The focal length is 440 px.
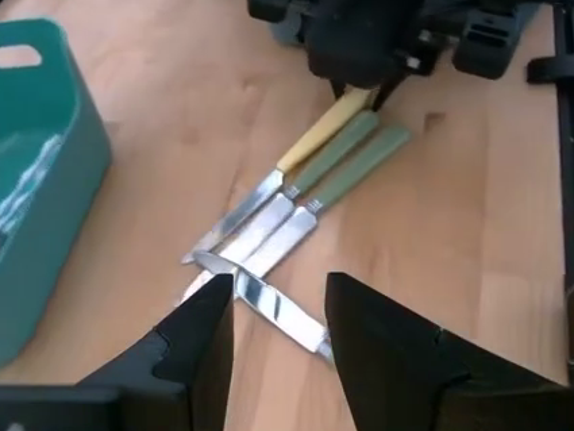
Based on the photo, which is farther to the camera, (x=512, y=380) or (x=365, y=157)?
(x=365, y=157)

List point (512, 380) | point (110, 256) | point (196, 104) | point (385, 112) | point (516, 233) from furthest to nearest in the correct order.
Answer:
1. point (196, 104)
2. point (385, 112)
3. point (110, 256)
4. point (516, 233)
5. point (512, 380)

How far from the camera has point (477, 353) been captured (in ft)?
0.226

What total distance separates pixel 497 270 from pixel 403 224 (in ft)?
0.213

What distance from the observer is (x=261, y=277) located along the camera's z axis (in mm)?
311

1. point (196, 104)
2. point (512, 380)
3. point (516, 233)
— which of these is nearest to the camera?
point (512, 380)

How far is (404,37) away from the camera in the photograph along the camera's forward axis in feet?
0.914

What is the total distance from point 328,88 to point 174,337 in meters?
0.368

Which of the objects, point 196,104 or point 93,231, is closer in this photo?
point 93,231

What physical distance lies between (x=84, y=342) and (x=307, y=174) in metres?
0.210

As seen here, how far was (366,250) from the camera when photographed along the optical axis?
314mm

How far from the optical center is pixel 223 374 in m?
0.095

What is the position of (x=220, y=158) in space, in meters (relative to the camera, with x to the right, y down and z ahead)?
(-0.059, -0.050, 0.379)

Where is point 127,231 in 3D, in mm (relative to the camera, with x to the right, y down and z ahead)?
(-133, 13, 352)

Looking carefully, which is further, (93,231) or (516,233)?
(93,231)

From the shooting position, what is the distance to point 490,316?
0.279m

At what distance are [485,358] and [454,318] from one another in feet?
0.755

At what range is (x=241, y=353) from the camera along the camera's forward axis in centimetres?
28.5

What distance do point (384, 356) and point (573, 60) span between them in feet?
1.276

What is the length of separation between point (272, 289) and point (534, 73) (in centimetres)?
27.2

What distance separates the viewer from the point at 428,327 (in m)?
0.077

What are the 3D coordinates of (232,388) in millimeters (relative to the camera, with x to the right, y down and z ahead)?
(-35, 110, 274)

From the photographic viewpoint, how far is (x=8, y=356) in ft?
0.970
